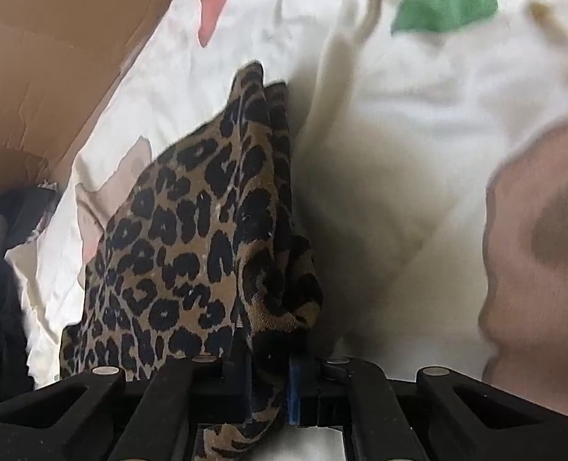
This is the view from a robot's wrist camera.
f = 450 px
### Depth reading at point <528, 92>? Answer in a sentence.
Point <528, 92> is at a depth of 5.0 in.

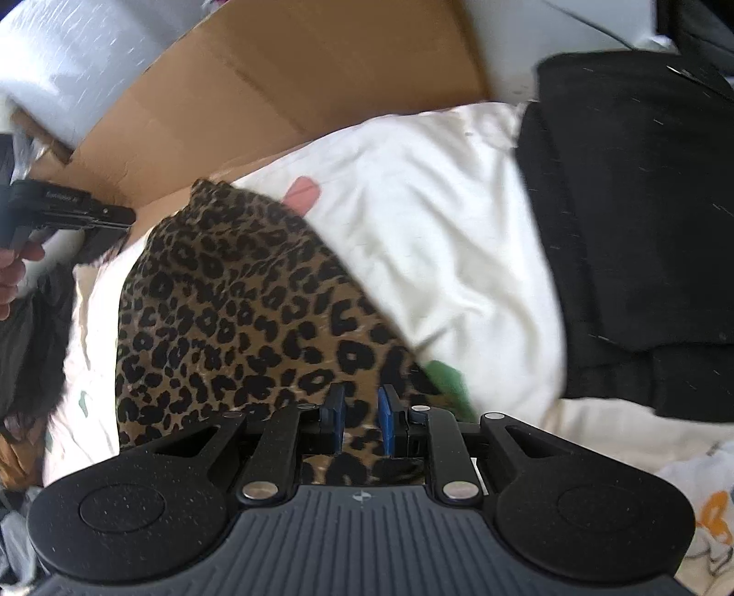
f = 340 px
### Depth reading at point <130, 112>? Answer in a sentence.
Point <130, 112> is at a depth of 14.8 in.

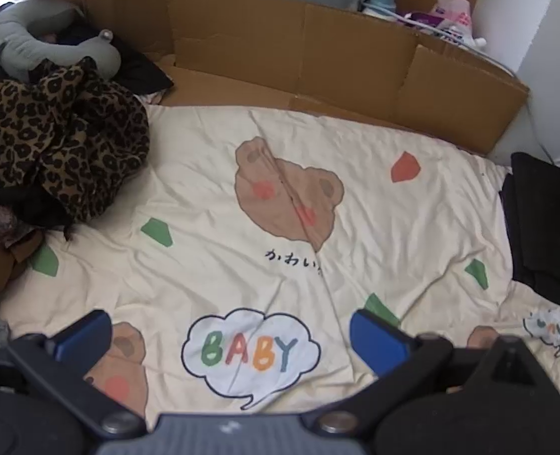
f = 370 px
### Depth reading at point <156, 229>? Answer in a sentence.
Point <156, 229> is at a depth of 21.7 in.

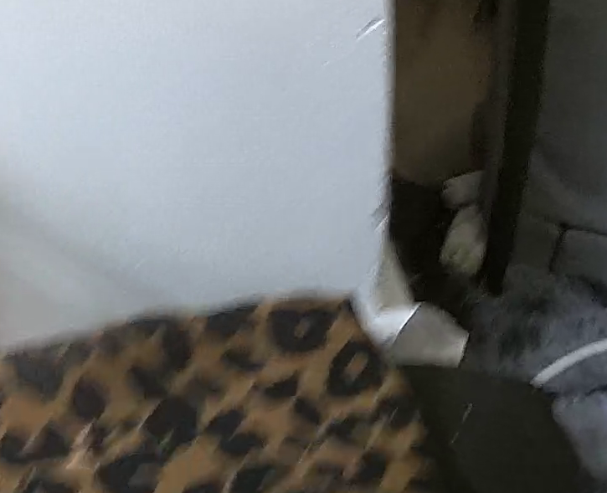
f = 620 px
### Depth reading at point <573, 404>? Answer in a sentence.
Point <573, 404> is at a depth of 12.3 in.

